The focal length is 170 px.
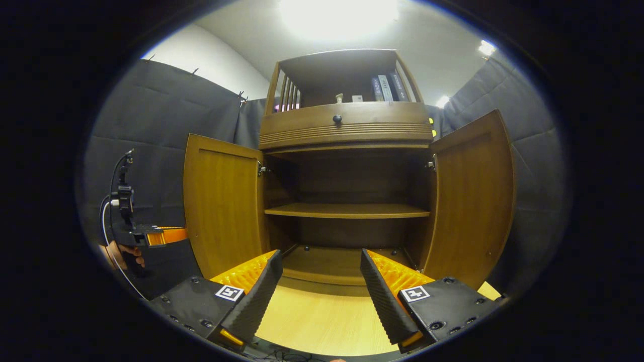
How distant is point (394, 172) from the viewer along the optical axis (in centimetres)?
75.0

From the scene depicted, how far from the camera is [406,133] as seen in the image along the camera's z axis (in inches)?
16.10

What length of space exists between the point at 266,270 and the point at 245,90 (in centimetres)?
192.1

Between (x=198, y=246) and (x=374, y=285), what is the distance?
1.360 ft

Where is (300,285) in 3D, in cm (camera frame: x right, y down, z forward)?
(-9.6, 47.1, 54.6)

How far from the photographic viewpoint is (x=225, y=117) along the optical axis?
1.058 meters

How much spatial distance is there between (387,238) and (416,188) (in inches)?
14.61

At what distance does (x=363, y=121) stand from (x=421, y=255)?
54.6 centimetres

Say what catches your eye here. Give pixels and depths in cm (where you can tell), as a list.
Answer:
- brown wooden double-door shoe cabinet (347,130): 45.6 cm
- bottom board (327,261): 66.2 cm
- pale wood-grain floor (322,322)

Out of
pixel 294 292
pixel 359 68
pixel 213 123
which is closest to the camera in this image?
pixel 294 292

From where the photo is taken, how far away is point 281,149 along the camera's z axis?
51.6 cm

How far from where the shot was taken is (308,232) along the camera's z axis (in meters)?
0.877

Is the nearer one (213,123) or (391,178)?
(391,178)

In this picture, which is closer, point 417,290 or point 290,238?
point 417,290

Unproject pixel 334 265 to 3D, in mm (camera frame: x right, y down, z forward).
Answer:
(45, 393, 620)

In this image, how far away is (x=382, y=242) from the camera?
786 millimetres

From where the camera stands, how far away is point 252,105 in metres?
1.177

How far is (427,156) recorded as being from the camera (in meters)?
0.434
